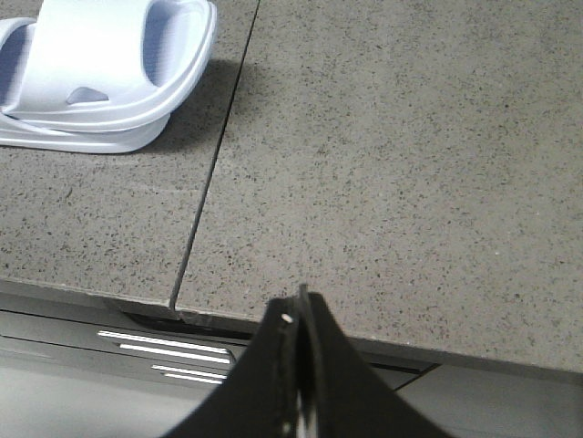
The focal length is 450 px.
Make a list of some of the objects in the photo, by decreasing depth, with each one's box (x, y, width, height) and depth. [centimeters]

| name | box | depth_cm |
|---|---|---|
| white plastic sandal | [0, 18, 169, 135] | 35.0 |
| white plastic sandal | [3, 0, 213, 132] | 30.4 |

